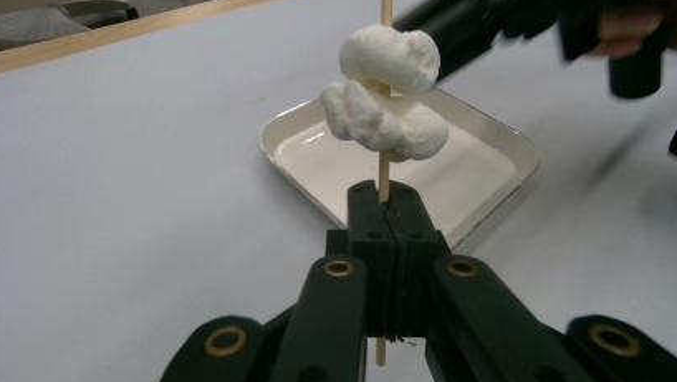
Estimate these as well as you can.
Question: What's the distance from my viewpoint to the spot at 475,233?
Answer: 215 mm

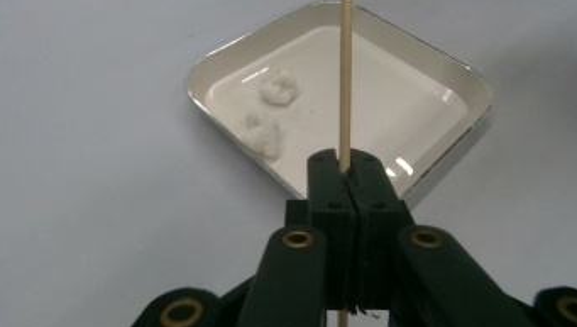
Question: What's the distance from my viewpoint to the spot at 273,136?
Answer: 202 mm

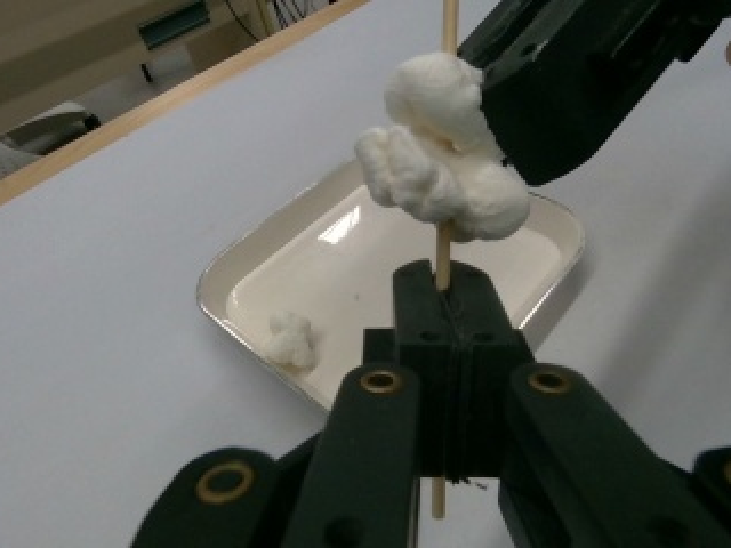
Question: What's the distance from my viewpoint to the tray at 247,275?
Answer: 271 mm

